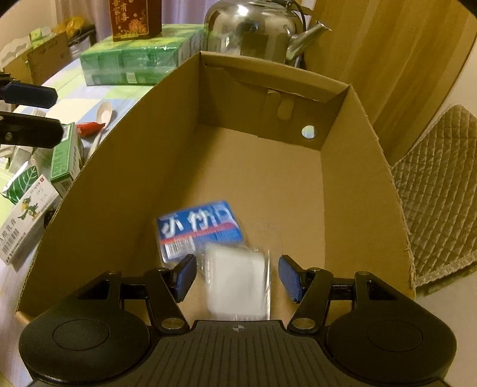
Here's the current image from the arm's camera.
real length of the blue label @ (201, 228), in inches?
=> 3.1 inches
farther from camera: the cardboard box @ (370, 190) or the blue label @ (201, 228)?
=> the blue label
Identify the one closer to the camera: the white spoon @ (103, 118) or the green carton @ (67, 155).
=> the green carton
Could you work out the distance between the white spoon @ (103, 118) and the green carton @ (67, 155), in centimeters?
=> 15.1 centimeters
